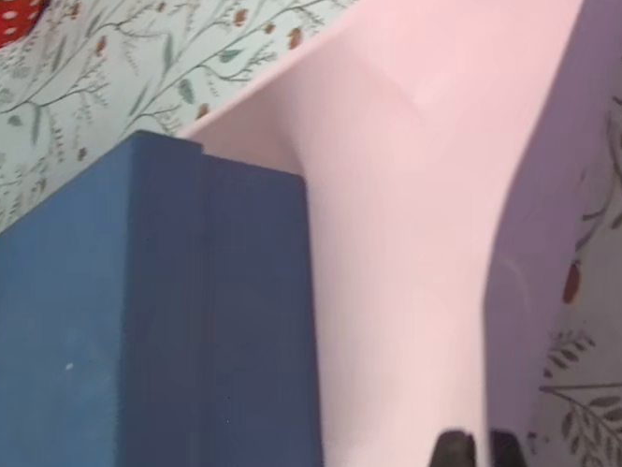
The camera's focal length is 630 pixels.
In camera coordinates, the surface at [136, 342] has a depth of 221 mm.
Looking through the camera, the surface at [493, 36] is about 209 mm away.
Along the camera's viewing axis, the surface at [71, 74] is 518 mm out.
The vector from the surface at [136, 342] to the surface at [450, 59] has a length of 134 mm.
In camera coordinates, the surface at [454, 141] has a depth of 220 mm.
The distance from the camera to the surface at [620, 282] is 169 mm.
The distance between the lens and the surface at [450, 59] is 225 mm.
